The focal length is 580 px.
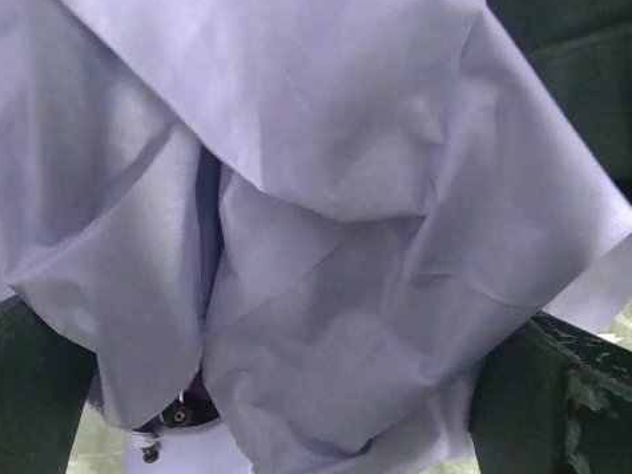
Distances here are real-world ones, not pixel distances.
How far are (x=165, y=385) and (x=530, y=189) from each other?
0.08 metres

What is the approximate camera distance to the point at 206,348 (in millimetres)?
115

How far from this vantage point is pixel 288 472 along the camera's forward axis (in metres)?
0.12

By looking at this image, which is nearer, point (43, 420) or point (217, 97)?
point (217, 97)

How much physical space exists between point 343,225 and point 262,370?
0.116 ft

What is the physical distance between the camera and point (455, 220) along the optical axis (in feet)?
0.30

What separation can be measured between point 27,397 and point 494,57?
99mm

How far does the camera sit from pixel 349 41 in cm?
8.7

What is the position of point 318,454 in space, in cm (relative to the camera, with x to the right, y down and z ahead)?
(0.0, 4.3, 11.5)

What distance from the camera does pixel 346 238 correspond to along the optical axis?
99 mm

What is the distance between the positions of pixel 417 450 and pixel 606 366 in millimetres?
45

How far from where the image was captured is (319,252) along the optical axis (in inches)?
3.94

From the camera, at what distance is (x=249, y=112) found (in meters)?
0.09

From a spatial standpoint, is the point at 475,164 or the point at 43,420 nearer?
the point at 475,164

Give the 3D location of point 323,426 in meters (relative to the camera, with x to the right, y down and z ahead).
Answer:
(0.001, 0.036, 0.111)

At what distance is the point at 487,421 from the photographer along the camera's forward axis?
0.391ft

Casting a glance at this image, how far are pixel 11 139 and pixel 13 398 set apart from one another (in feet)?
0.15

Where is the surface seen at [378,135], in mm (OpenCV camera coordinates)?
(10, -16, 89)

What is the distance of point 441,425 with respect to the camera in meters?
0.12

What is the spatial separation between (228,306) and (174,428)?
0.179 ft
